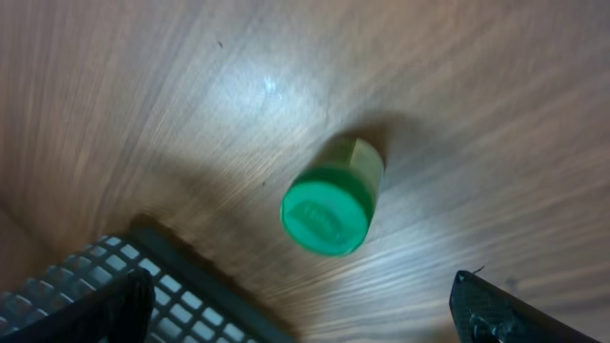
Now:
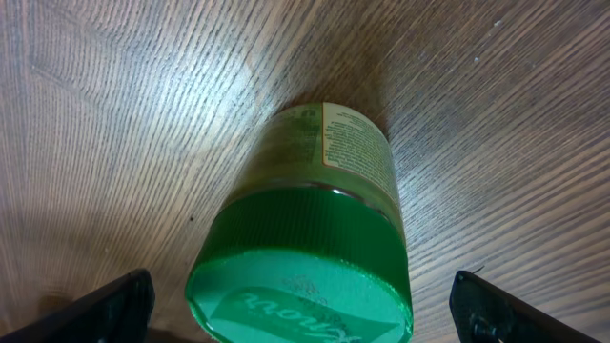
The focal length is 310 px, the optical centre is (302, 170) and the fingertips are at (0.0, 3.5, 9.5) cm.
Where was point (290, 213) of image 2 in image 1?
[333, 177]
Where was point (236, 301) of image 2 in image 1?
[301, 207]
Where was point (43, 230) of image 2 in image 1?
[169, 168]
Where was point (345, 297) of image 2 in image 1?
[346, 214]
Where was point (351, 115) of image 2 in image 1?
[368, 147]
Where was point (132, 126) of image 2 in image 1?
[254, 124]
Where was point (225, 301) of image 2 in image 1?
[297, 205]
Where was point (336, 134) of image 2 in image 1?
[358, 154]
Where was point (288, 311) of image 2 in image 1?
[319, 217]
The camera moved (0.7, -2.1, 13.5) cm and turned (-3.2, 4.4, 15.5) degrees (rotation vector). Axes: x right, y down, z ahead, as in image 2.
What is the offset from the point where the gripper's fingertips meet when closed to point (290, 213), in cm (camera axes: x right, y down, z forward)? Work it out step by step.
Same point in image 1: (333, 177)
Lens distortion: small
Corrected for the turn = (333, 177) rotated by (3.2, -4.4, -15.5) degrees = (308, 155)
Disparity in y = 155 - 213 = -58 px
Pixels from centre = 155 - 170 = -15 px
Depth = (focal length × move down - pixels from centre × move ahead) / disparity = (310 × (-2.1) - (-15) × 13.5) / (-58) = (-651 - (-202.5)) / (-58) = -448.5 / (-58) = 7.7 cm
Right of the camera = (x - centre x) × depth / focal length = (290 - 302) × 7.7 / 310 = -0.3 cm
Down from the camera = (y - centre y) × depth / focal length = (213 - 170) × 7.7 / 310 = 1.1 cm
Offset = (right, down, depth) - fingertips = (-0.3, 1.1, 7.7) - (0.0, 3.5, 9.5) = (-0.3, -2.4, -1.8) cm
Is that point where the fingertips would close? no
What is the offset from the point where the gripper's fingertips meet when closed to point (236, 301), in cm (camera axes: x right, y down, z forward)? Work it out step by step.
Same point in image 1: (301, 207)
Lens distortion: small
Corrected for the turn = (301, 207) rotated by (3.2, -4.4, -15.5) degrees = (285, 192)
Disparity in y = 192 - 301 = -109 px
Pixels from centre = 192 - 170 = 22 px
Depth = (focal length × move down - pixels from centre × move ahead) / disparity = (310 × (-2.1) - 22 × 13.5) / (-109) = (-651 - 297) / (-109) = -948 / (-109) = 8.7 cm
Right of the camera = (x - centre x) × depth / focal length = (236 - 302) × 8.7 / 310 = -1.9 cm
Down from the camera = (y - centre y) × depth / focal length = (301 - 170) × 8.7 / 310 = 3.7 cm
Offset = (right, down, depth) - fingertips = (-1.9, 3.7, 8.7) - (0.0, 3.5, 9.5) = (-1.9, 0.2, -0.8) cm
Is that point where the fingertips would close? yes
